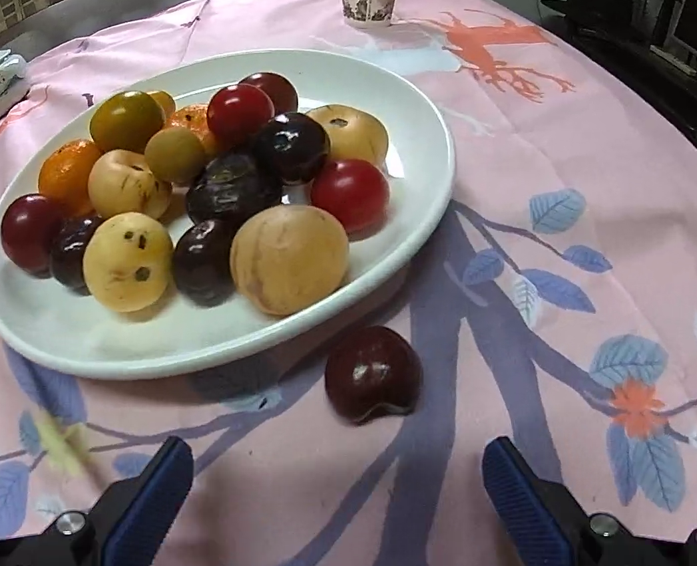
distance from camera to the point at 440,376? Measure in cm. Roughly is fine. 14
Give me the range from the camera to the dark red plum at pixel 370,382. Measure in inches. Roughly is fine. 5
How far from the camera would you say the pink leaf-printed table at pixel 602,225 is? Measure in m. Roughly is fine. 0.19
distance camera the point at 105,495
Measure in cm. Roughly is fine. 7
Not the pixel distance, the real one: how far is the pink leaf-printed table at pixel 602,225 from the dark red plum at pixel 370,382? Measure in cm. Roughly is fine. 16
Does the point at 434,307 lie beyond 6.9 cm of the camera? yep
